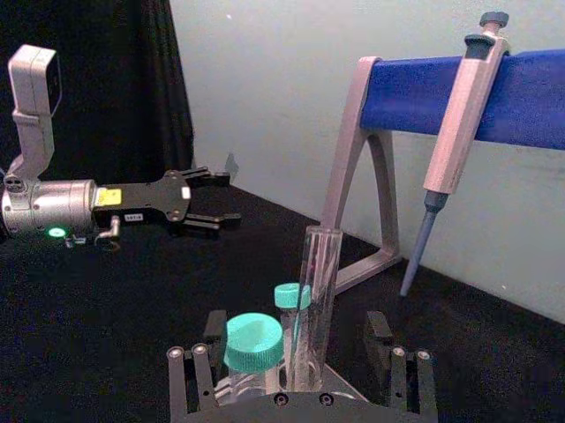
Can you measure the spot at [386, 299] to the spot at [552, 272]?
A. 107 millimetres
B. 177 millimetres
B
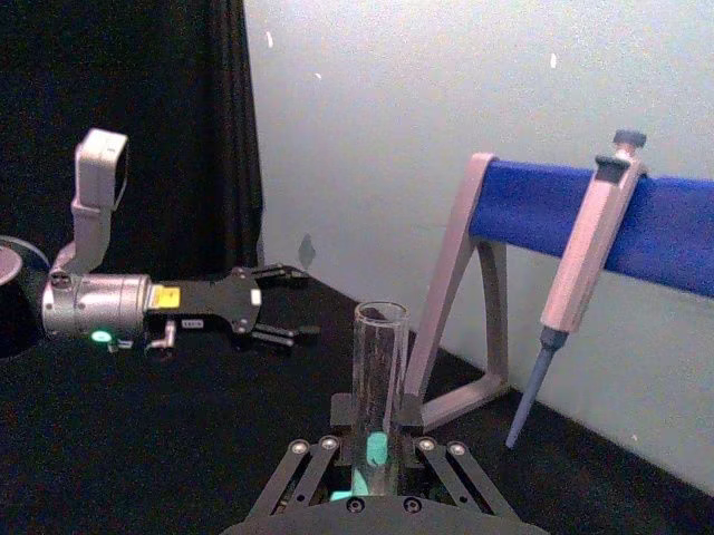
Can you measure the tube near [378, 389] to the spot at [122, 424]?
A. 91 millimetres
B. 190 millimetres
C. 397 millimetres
C
